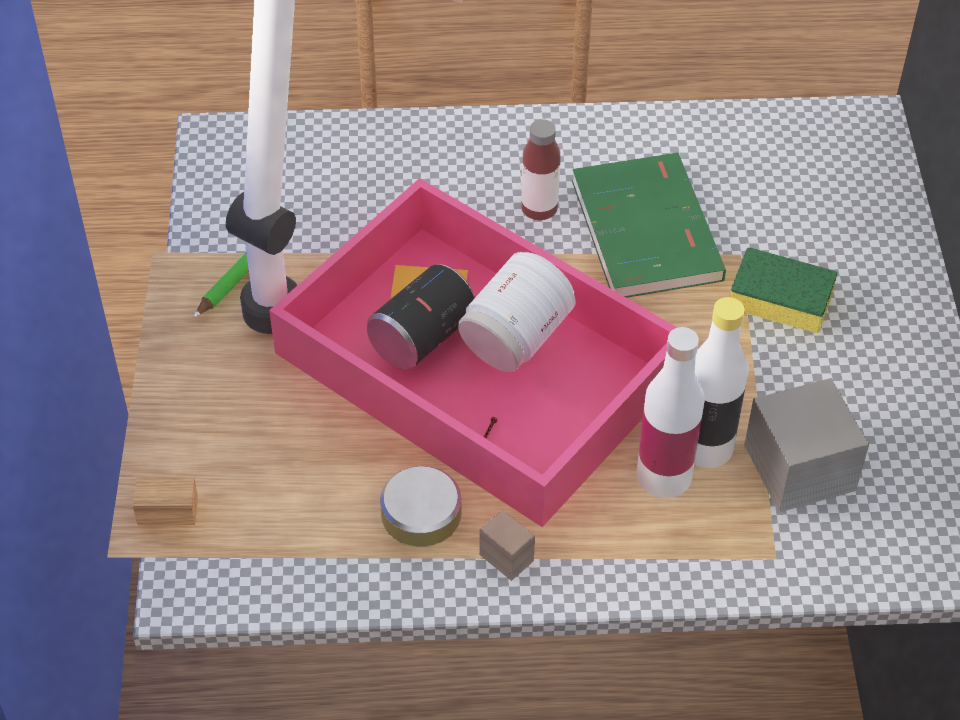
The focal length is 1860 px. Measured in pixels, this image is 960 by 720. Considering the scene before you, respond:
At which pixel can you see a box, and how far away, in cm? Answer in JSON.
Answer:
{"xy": [805, 444], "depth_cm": 192.6}

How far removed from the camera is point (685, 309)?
7.062 ft

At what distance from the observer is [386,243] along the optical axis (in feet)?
7.124

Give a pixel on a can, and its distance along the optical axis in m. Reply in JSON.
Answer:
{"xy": [420, 506], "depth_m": 1.936}

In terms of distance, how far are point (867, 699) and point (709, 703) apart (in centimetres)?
22.5

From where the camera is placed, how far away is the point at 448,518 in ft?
6.327

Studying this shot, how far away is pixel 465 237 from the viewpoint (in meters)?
2.176

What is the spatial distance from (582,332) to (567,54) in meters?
1.549

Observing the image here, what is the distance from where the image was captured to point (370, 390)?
201.7 cm

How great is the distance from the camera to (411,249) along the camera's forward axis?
2.205m

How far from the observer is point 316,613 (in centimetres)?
189.6

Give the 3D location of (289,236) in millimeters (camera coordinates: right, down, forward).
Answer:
(-208, -135, 2036)

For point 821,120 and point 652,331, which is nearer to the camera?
point 652,331

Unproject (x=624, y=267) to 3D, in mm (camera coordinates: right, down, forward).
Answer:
(168, -108, 2165)

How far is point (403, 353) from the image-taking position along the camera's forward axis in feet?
6.706

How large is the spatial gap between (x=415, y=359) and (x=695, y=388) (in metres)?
0.335

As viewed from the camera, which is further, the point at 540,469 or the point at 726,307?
the point at 540,469

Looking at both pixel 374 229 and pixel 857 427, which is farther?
pixel 374 229

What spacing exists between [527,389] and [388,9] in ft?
5.738
